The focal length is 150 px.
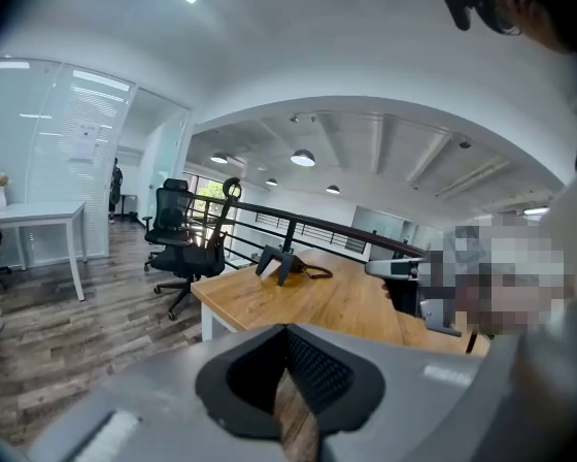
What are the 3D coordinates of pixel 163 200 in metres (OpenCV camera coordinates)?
(-1.737, -0.460, 1.800)

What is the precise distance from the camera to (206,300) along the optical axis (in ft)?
1.037

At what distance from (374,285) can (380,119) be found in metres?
4.059

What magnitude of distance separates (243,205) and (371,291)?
148.2 cm

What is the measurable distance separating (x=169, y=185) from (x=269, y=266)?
2.178 metres

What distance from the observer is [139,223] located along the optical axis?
3225 millimetres

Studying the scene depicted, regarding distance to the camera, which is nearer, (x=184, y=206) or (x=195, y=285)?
(x=195, y=285)

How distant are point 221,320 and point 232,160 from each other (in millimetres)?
5977

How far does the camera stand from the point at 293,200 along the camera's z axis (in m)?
7.189

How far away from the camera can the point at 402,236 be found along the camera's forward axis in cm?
600.0

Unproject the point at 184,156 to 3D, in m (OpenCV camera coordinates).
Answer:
(-1.704, -1.288, 2.189)

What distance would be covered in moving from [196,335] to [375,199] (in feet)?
22.086

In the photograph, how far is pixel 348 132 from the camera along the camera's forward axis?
3936mm

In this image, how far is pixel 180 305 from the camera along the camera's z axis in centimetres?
111.9

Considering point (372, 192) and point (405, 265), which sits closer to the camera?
point (405, 265)

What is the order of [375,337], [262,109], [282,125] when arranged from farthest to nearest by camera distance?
[282,125]
[262,109]
[375,337]

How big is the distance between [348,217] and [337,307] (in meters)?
6.412

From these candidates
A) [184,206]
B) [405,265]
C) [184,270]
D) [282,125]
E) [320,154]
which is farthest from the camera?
[320,154]

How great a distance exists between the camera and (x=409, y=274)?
0.220 m

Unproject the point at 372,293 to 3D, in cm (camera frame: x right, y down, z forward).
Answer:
(35.9, 25.8, 58.7)

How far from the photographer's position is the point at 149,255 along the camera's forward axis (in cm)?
174.6

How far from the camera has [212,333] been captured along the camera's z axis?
35.7cm

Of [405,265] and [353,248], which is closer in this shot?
[405,265]
